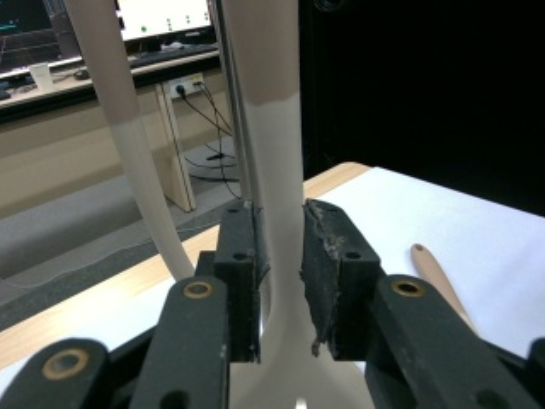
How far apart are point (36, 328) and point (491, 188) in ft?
4.017

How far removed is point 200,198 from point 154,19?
3.034 ft

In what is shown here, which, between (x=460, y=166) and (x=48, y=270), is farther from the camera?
(x=48, y=270)

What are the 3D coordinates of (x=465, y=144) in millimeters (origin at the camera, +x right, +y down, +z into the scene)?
(594, -187, 1172)

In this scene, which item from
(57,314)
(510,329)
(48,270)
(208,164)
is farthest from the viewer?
(208,164)

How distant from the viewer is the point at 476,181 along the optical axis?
1.196 m

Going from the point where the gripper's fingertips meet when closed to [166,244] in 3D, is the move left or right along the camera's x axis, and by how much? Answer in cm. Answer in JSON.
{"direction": "left", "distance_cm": 5.1}

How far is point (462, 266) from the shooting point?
449 millimetres

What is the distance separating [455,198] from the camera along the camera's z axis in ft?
1.877

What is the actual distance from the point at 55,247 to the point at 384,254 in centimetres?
179.5

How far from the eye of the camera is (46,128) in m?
1.389

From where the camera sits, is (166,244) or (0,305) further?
(0,305)

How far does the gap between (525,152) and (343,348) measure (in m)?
1.204

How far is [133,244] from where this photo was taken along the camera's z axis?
5.695ft

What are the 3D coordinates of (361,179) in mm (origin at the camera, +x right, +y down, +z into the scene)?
(153, -43, 648)

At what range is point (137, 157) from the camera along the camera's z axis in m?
0.137

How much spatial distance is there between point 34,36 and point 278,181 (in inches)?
76.05

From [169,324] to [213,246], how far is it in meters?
0.499

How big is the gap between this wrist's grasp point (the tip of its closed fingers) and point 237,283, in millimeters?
39

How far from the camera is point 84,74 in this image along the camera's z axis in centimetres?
150.0

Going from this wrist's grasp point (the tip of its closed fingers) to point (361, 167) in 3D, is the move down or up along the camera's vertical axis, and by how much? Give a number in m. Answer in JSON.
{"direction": "up", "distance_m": 0.077}

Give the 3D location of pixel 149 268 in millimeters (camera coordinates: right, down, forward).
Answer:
(-181, 93, 530)

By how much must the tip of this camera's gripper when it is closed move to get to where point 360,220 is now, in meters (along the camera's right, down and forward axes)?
(0.123, 0.016, 0.429)

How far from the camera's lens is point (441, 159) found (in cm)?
124.9

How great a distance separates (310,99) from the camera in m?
1.456

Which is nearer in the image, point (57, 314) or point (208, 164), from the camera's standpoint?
point (57, 314)

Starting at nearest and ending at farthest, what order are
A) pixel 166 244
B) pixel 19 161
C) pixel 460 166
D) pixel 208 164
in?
pixel 166 244 → pixel 460 166 → pixel 19 161 → pixel 208 164
